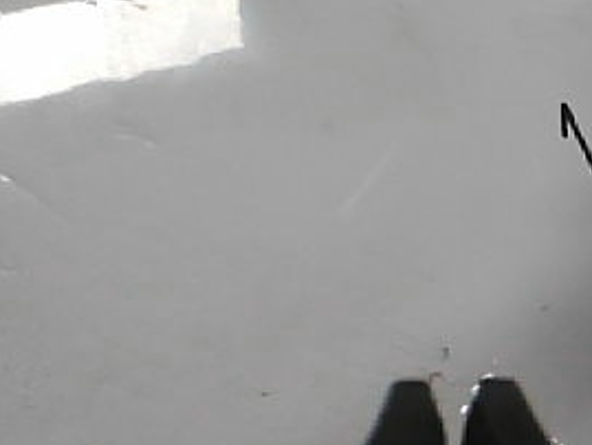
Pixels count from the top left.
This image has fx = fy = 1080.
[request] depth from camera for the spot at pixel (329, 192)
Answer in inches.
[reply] 11.9in
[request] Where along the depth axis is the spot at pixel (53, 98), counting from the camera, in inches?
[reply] 11.1in
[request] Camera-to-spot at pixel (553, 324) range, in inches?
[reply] 12.5in
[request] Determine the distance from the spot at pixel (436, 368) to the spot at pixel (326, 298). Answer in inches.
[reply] 1.5in
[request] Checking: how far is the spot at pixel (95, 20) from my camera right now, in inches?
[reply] 11.5in
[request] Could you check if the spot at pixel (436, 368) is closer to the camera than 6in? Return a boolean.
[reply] false
